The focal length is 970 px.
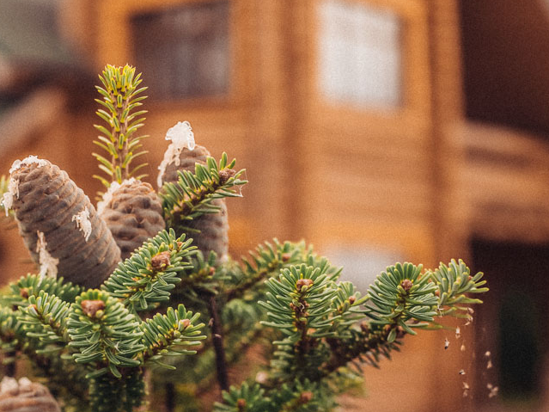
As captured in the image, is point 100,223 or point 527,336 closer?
point 100,223

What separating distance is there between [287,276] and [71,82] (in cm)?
926

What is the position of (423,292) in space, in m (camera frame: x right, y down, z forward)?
(0.17, 0.10, 1.15)

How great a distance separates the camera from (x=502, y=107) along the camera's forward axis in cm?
1410

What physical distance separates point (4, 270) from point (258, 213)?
273 cm

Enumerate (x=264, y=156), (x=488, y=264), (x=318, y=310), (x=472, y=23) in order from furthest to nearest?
(x=488, y=264) → (x=472, y=23) → (x=264, y=156) → (x=318, y=310)

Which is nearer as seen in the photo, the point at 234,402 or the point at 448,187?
the point at 234,402

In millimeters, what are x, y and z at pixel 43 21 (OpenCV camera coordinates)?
(-2778, -2227, 11514)

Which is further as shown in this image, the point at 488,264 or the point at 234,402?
the point at 488,264

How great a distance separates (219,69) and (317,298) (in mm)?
9482

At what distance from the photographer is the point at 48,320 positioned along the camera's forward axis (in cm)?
109

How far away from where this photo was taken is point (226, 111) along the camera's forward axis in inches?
406

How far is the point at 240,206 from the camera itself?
10.1 meters

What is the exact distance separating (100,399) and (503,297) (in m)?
22.3

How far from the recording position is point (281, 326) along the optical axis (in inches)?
46.7

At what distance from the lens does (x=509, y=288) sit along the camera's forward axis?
73.4 ft

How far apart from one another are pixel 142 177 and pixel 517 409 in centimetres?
1797

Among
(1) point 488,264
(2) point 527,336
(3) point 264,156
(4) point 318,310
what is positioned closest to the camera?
(4) point 318,310

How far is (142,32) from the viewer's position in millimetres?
10786

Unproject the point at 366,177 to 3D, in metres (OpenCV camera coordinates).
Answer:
(1.01, -0.31, 10.86)

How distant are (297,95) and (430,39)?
2.22 m

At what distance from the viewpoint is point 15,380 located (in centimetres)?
129

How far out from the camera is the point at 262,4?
33.0 feet
